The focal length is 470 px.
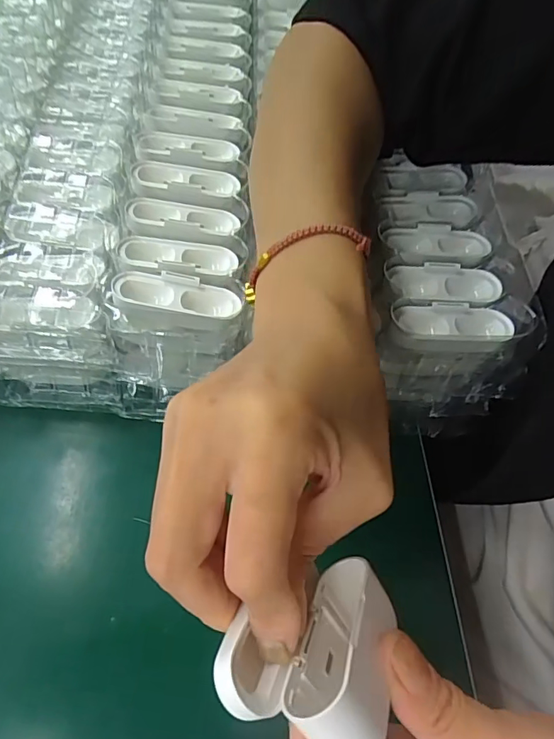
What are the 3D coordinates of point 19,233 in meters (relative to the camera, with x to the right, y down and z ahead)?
(-0.156, -0.080, 0.280)

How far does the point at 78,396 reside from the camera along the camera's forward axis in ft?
0.887

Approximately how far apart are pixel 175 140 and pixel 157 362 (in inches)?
6.10

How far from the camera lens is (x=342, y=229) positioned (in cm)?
20.7

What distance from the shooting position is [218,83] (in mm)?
367

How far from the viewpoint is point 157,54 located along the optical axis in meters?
0.382

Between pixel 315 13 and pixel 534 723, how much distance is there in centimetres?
33.7

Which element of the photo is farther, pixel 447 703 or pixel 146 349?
pixel 146 349

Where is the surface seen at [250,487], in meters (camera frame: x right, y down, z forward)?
(-0.007, 0.032, 0.121)

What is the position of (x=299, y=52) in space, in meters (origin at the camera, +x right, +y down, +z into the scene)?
(0.009, -0.163, 0.272)

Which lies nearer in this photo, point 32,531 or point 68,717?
point 68,717

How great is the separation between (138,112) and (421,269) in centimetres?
22.1

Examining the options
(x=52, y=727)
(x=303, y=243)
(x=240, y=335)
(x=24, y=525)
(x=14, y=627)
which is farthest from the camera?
(x=24, y=525)

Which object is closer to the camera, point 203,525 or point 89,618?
point 203,525

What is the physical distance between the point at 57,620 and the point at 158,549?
53.9 cm

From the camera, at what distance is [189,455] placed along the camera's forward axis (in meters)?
0.132

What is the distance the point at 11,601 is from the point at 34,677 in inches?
3.69

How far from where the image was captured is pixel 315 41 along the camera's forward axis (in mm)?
269

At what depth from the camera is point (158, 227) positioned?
0.897ft

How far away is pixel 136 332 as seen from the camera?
9.87 inches

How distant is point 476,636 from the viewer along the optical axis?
0.319 metres

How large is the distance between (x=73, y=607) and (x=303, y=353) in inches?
22.65

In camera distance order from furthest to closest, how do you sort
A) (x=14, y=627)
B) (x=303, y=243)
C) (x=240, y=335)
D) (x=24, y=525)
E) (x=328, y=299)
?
1. (x=24, y=525)
2. (x=14, y=627)
3. (x=240, y=335)
4. (x=303, y=243)
5. (x=328, y=299)
